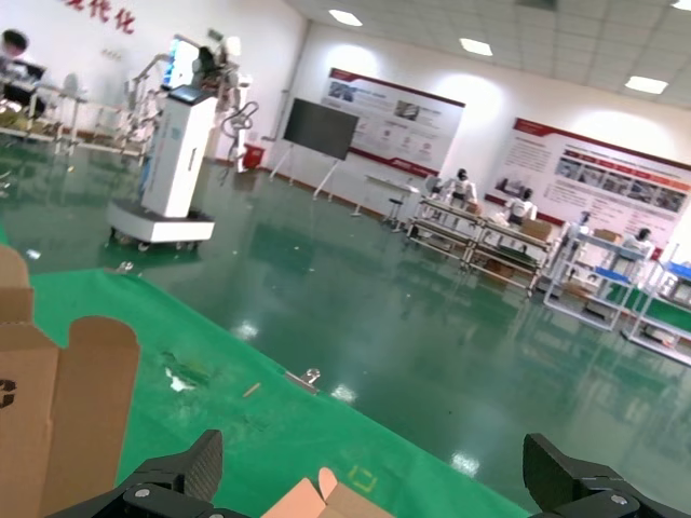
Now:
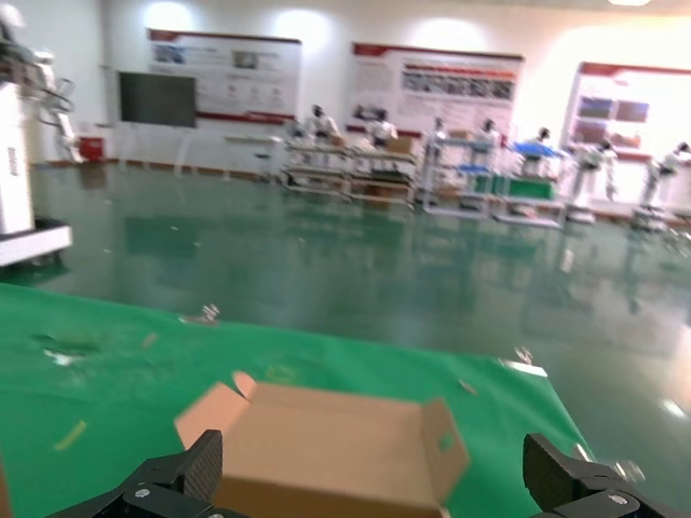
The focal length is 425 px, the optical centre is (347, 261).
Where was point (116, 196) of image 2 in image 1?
[257, 203]
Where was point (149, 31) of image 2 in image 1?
[332, 69]
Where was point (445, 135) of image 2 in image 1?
[589, 231]
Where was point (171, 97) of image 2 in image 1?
[331, 129]
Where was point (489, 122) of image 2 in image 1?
[645, 231]
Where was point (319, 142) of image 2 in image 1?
[453, 204]
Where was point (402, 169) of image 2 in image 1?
[531, 253]
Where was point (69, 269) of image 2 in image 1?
[201, 259]
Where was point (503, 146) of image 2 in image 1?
[655, 260]
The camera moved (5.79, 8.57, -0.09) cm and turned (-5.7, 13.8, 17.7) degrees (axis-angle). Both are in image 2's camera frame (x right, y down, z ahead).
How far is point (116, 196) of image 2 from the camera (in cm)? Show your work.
Match in image 1: (257, 203)
Lens distortion: small
Corrected for the turn = (257, 203) rotated by (5.7, -13.8, -17.7) degrees = (119, 203)
Shift in y = 203 - 196 = 7 px, too small to triangulate
Depth ≈ 490.2 cm
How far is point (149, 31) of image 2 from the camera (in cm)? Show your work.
Match in image 1: (332, 69)
Lens distortion: small
Corrected for the turn = (332, 69) rotated by (5.7, -13.8, -17.7) degrees = (152, 35)
Shift in y = 35 - 31 = 4 px, too small to triangulate
Depth ≈ 607.6 cm
